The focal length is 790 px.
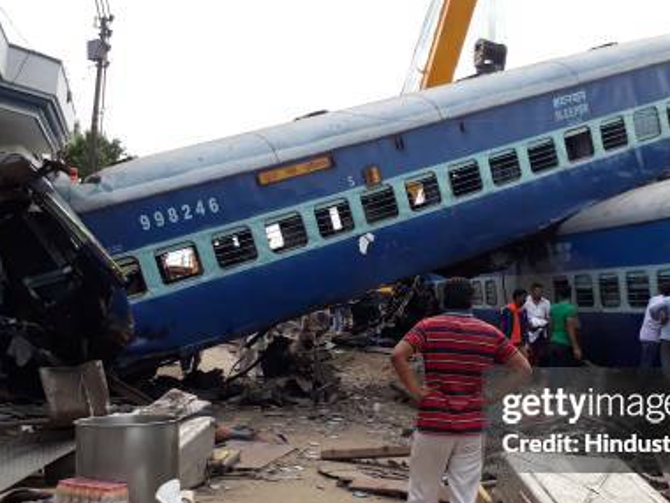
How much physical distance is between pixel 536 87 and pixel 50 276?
833 centimetres

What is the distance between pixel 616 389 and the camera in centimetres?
1008

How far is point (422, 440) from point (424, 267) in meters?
8.44

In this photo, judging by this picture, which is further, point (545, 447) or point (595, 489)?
point (545, 447)

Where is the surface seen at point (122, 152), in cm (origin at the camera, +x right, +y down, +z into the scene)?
(-965, -448, 3693)

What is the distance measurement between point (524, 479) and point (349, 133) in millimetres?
7810

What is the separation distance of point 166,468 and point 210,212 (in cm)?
692

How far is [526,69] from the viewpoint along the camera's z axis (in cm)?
1364

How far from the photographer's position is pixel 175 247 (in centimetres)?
1114

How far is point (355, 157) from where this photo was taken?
39.6ft

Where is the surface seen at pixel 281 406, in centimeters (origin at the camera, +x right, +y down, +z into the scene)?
(-76, 220, 1118)

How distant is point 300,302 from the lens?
11.9 metres

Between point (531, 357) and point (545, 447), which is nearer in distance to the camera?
point (545, 447)

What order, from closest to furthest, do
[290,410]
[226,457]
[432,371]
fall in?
1. [432,371]
2. [226,457]
3. [290,410]

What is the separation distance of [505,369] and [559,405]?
4.77 metres

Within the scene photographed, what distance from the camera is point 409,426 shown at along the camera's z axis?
9929 mm

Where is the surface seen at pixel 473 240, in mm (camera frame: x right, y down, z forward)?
(2301, -175, 13018)

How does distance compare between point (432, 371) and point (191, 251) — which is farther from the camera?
point (191, 251)

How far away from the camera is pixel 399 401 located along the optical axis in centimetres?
1181

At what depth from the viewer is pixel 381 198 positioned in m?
12.3

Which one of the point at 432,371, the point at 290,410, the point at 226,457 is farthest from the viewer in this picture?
the point at 290,410

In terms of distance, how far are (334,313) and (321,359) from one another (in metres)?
11.5

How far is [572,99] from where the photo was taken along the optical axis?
13503 mm
